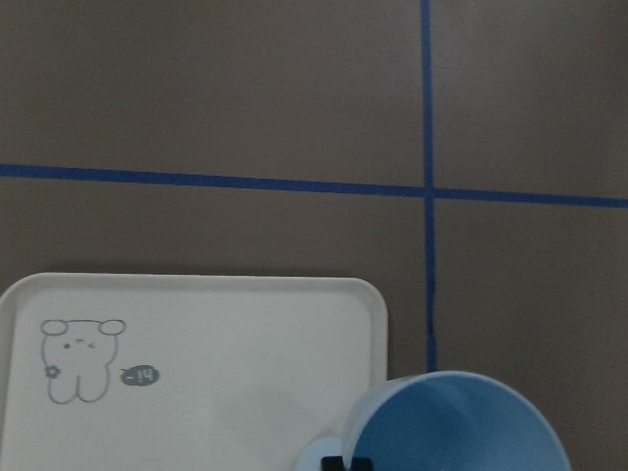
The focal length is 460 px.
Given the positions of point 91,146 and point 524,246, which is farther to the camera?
point 524,246

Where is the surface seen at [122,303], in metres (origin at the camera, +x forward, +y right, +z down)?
(0.365, -0.154, 0.052)

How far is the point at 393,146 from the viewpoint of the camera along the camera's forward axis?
17.40 inches

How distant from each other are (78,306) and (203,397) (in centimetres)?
12.2

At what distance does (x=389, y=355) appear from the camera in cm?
41.6

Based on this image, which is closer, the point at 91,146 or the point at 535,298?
the point at 91,146

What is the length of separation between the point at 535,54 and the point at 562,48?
39 mm

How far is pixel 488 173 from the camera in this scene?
0.464 meters

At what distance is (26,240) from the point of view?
355 mm

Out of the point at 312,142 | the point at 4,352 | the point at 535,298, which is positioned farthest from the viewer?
the point at 535,298

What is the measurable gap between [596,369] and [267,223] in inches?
14.52

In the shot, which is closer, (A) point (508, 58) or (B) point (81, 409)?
(B) point (81, 409)

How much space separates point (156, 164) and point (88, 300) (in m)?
0.123

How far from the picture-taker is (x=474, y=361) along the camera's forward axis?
0.436 m

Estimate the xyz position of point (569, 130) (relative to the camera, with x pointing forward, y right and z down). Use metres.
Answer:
(0.496, 0.278, -0.118)

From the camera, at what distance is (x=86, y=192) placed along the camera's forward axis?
1.215 feet

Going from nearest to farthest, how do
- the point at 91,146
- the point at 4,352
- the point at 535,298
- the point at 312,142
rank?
the point at 4,352
the point at 91,146
the point at 312,142
the point at 535,298

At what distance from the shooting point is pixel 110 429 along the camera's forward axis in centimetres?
35.3

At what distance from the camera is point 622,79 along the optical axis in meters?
0.523

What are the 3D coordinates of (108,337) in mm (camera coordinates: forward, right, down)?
(360, -163, 78)

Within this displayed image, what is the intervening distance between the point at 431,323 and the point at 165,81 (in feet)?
1.063

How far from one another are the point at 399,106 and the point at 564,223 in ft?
0.703

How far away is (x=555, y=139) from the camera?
489mm
